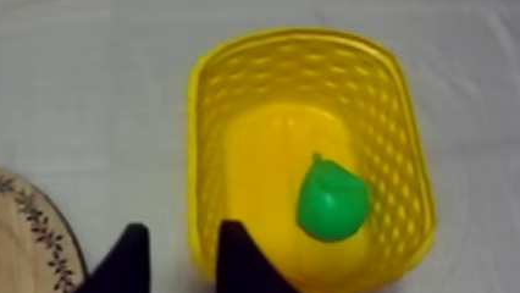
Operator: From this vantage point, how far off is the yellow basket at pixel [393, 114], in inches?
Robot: Approx. 15.1 in.
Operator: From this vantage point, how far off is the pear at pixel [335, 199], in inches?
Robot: Approx. 15.3 in.
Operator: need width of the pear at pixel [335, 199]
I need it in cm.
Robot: Approx. 6.5 cm.
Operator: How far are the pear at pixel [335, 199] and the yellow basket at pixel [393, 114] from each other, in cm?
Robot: Approx. 8.9 cm.
